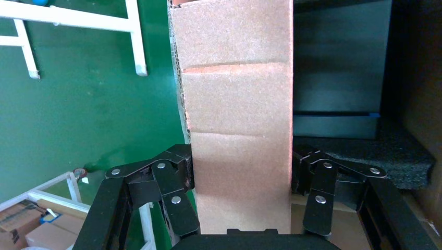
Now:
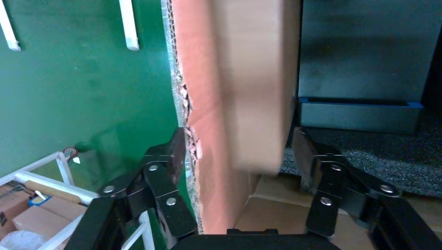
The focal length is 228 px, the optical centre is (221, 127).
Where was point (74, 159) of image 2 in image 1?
[83, 179]
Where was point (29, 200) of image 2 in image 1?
[41, 218]
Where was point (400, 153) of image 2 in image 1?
[362, 153]
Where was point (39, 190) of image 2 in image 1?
[51, 208]
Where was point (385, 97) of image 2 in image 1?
[352, 110]
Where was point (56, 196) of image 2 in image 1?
[66, 213]
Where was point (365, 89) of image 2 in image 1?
[336, 104]
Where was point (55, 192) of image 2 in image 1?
[65, 209]
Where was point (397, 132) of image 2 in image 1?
[363, 137]
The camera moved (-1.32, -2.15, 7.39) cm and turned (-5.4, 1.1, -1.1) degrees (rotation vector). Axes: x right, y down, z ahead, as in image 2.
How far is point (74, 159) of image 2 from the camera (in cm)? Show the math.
Same point in image 1: (83, 179)
Lens distortion: small
Without the rotation = (83, 179) rotated by (5.4, -1.1, 1.1) degrees = (79, 155)
Parallax in x = 79 - 74 = 5 px, too small to triangulate
Estimated depth ≈ 184.7 cm
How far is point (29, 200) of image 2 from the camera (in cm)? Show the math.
Same point in image 1: (41, 218)
Lens distortion: small
Without the rotation = (41, 218) rotated by (5.4, -1.1, 1.1) degrees = (38, 192)
Parallax in x = 38 - 29 = 9 px, too small to triangulate
Estimated depth ≈ 117.8 cm
